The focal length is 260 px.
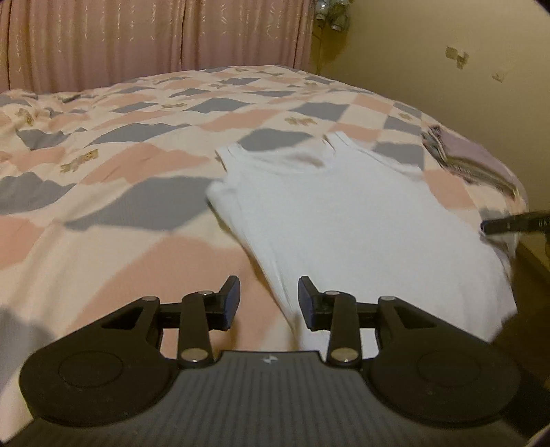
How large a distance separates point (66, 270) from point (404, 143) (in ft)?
2.218

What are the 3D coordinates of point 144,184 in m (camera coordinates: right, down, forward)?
(-0.159, -0.044, 0.296)

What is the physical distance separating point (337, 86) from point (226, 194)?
113.6 cm

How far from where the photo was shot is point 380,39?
5.388ft

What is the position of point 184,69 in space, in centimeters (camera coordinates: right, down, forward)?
(-60.4, -107.3, 152.6)

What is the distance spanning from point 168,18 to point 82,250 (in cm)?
186.2

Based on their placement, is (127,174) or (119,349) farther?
(127,174)

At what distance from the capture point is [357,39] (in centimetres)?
181.3

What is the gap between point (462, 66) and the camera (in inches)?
46.98

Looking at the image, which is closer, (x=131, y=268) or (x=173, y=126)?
(x=131, y=268)

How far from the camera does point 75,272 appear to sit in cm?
16.6

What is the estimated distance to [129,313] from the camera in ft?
0.263

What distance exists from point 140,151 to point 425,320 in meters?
0.435

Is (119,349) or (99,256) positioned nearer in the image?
(119,349)

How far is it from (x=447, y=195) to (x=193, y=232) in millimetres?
426

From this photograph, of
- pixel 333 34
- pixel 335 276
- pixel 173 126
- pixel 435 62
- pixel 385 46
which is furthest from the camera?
pixel 333 34

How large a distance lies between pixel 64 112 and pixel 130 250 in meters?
0.804

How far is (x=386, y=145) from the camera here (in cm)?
51.8

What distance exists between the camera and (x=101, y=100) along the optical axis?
0.688 metres

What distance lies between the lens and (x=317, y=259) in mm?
228

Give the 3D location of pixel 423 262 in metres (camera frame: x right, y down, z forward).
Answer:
(0.171, 0.048, 0.241)

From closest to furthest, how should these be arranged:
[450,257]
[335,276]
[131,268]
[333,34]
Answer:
[131,268]
[335,276]
[450,257]
[333,34]

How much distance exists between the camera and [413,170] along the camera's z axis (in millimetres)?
423
